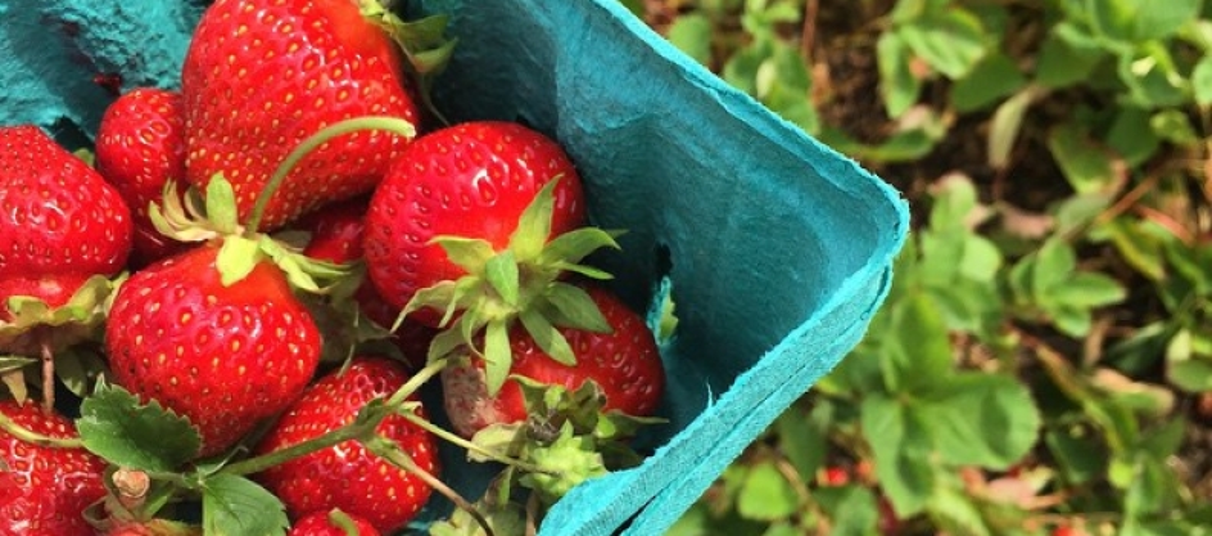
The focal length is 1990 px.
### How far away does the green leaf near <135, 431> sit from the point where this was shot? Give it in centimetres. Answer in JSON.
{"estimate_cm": 27.9}

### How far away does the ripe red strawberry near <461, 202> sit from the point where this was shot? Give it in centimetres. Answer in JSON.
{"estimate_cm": 28.9}

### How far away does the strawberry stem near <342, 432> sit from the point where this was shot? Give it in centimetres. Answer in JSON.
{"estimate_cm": 27.5}

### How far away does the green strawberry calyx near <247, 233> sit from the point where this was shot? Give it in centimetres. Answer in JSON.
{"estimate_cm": 29.3}

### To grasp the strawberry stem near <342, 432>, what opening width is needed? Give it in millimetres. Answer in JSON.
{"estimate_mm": 2}

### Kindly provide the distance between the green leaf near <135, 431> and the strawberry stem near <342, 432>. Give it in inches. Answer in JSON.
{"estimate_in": 1.2}

